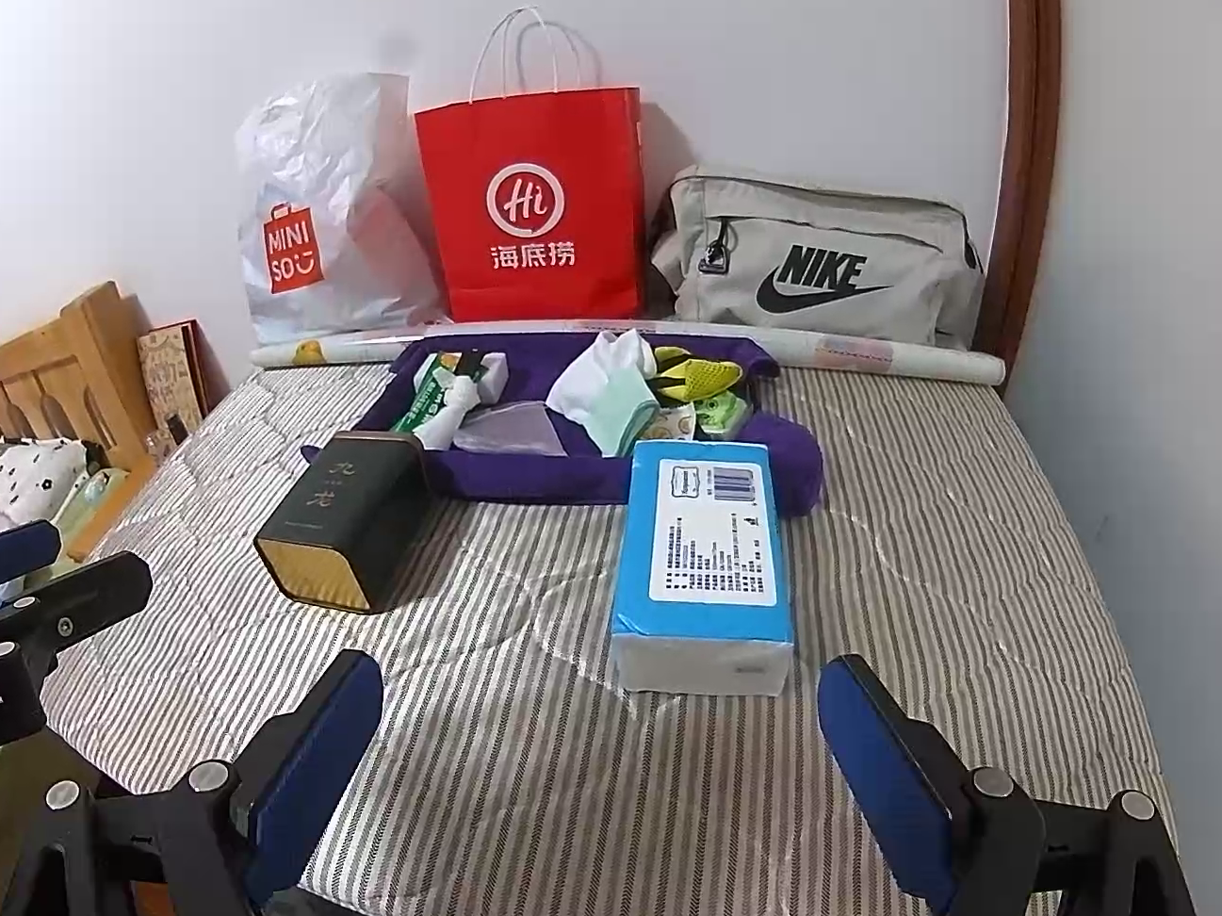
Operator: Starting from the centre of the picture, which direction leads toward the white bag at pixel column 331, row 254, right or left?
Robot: Left
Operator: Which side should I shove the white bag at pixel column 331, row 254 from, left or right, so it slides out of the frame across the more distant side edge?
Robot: Left
